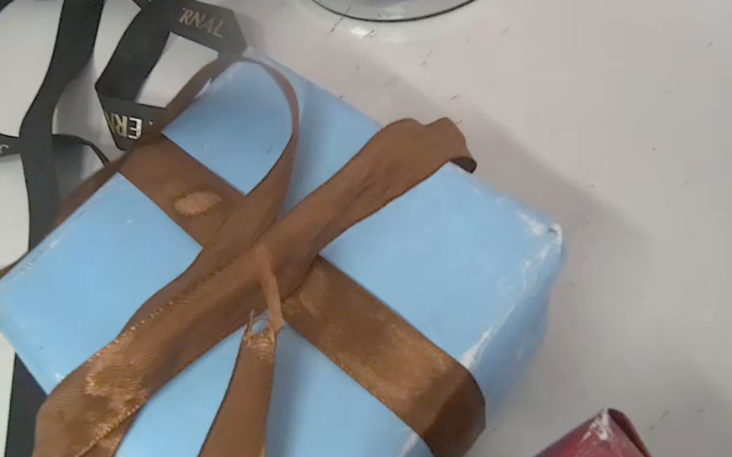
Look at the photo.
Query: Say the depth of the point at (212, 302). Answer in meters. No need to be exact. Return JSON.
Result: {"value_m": 0.16}
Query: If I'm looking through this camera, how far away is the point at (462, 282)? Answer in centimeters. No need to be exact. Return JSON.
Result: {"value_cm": 17}
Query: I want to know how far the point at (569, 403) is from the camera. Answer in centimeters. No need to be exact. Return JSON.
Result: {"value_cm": 23}
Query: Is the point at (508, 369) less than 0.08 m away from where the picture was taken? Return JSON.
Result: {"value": false}
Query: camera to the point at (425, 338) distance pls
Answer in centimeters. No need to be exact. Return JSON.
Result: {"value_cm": 16}
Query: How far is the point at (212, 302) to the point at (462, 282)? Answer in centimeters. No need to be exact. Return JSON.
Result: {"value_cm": 7}
